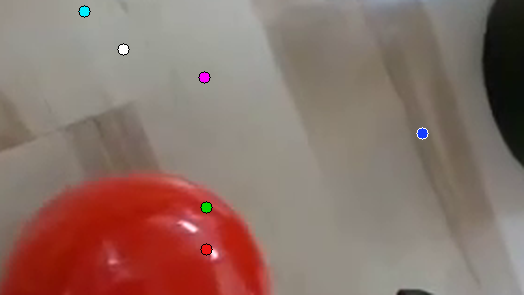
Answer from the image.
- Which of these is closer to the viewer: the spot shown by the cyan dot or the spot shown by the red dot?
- Out of the spot shown by the cyan dot and the spot shown by the red dot, closest to the camera is the spot shown by the red dot.
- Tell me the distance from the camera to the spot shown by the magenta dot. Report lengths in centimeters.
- The z-distance from the camera to the spot shown by the magenta dot is 16.4 cm.
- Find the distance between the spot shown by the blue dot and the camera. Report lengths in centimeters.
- Relative to the camera, the spot shown by the blue dot sits at a depth of 19.9 cm.
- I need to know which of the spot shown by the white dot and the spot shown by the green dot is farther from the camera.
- Between the spot shown by the white dot and the spot shown by the green dot, the one lying at greater depth is the spot shown by the white dot.
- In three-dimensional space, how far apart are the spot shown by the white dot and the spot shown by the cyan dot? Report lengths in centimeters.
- In the real scene, the spot shown by the white dot and the spot shown by the cyan dot are separated by 1.3 cm, point to point.
